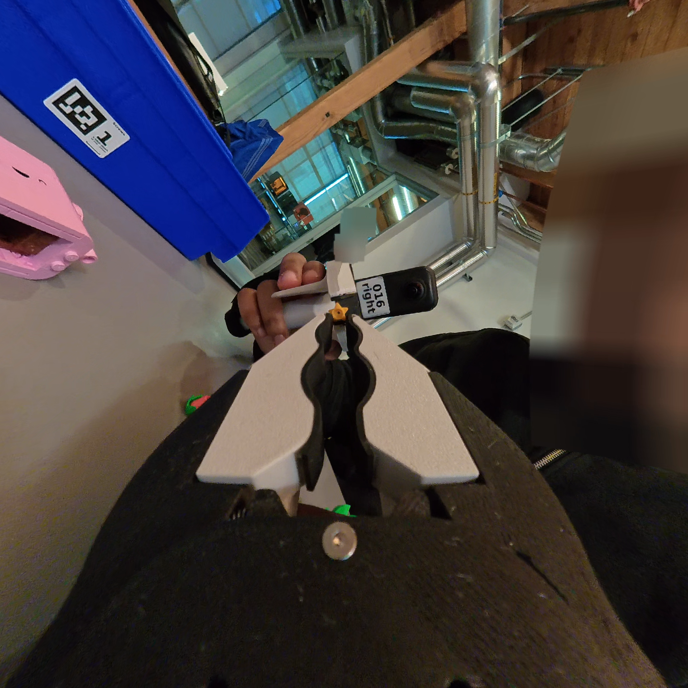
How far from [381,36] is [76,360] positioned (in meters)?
4.515

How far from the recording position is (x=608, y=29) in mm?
2032

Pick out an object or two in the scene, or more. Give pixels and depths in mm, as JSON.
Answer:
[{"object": "blue bin", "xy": [130, 111], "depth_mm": 220}, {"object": "pink lego pot", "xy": [37, 223], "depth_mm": 114}]

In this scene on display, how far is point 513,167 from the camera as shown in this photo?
9.380ft

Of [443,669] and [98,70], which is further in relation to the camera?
[98,70]

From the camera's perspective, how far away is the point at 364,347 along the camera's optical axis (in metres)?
0.108

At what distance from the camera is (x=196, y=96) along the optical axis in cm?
117.6

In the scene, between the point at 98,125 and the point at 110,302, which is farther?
the point at 98,125

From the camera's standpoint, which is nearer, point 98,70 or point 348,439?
point 98,70

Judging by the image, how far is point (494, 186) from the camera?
2.563 m

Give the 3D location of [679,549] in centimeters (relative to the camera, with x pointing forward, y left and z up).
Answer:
(23.1, -26.9, -16.5)

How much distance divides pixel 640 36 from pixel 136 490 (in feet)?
11.275

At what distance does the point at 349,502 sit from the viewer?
0.337 metres

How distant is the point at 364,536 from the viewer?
5.1 centimetres

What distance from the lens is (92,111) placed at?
0.214 m

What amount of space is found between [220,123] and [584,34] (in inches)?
112.96

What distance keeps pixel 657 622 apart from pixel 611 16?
3.426 meters

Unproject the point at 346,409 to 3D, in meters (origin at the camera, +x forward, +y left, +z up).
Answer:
(0.402, -0.004, -0.091)
